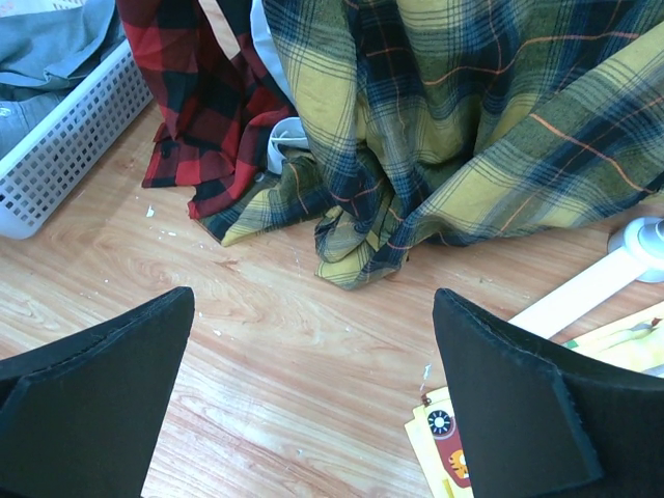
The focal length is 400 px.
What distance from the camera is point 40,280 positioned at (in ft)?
1.344

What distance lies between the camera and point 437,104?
282mm

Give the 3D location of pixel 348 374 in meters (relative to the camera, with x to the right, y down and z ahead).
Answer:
(0.017, 0.111, 0.350)

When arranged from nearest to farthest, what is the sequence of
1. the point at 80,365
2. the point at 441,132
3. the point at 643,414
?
the point at 643,414, the point at 80,365, the point at 441,132

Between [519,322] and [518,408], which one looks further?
[519,322]

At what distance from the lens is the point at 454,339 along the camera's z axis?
12.6 cm

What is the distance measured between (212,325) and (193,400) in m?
0.068

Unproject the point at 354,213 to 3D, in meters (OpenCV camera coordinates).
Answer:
(0.020, -0.026, 0.320)

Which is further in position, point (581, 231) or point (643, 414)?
point (581, 231)

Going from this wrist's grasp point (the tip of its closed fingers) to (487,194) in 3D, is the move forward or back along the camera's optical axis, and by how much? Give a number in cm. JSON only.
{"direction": "forward", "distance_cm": 13.8}

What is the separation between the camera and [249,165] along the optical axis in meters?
0.409

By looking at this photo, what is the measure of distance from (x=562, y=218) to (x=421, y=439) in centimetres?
21.4

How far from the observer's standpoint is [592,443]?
0.203ft

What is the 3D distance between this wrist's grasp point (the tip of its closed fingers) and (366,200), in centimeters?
18.5

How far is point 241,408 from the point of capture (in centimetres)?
34.1

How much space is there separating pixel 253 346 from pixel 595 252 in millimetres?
341

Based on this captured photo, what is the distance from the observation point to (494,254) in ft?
1.303

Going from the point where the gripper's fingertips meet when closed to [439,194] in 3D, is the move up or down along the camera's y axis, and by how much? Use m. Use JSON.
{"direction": "up", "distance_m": 0.057}

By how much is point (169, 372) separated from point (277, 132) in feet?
0.965

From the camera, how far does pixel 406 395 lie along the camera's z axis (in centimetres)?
33.9

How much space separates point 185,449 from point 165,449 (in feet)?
0.054

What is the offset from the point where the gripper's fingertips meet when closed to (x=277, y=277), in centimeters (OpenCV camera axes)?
(-4.4, 1.1, 24.9)

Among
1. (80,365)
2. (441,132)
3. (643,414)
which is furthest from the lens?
(441,132)

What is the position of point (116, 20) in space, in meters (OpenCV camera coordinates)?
(-0.230, -0.245, 0.432)

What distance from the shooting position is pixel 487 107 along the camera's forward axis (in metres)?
0.291

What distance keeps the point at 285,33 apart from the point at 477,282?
0.896 feet

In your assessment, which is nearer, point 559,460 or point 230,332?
point 559,460
